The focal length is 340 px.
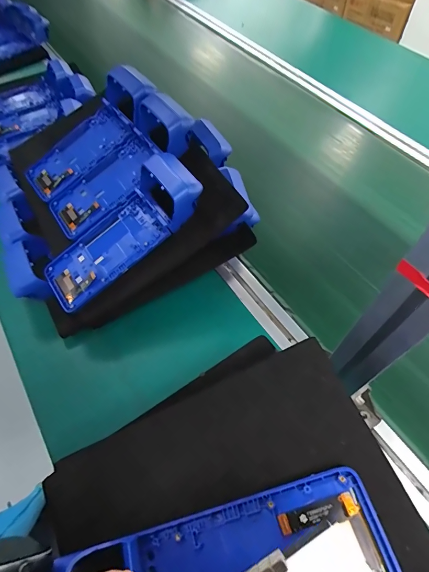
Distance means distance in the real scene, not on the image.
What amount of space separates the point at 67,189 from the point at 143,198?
0.142 m

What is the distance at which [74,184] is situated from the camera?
1.622 feet

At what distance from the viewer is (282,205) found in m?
1.035

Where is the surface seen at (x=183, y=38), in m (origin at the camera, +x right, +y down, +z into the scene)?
(-0.132, -1.046, 1.432)

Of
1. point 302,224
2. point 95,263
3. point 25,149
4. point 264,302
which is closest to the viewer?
point 95,263

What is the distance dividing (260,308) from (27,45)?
109.5cm

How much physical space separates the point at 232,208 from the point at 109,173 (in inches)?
8.14

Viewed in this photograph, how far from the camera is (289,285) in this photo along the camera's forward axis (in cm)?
117.7

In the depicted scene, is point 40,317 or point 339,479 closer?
point 339,479

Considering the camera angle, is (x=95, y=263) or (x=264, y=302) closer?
(x=95, y=263)

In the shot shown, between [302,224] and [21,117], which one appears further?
[302,224]

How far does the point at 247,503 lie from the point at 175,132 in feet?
1.326

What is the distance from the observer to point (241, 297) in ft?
1.618

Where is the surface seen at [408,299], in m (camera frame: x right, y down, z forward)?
(0.122, 0.009, 0.213)

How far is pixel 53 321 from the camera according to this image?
1.508 ft

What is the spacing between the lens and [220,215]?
16.76 inches

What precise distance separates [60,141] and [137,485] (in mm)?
506

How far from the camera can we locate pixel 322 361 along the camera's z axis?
25.9 centimetres

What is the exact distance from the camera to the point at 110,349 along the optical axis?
1.502 feet

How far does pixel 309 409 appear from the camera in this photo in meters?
0.252

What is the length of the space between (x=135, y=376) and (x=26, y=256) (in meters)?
0.213

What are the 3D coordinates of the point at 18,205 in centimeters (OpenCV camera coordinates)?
(-31.2, -12.9, 53.9)

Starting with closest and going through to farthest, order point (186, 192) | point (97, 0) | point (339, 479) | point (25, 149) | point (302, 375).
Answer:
point (339, 479), point (302, 375), point (186, 192), point (25, 149), point (97, 0)
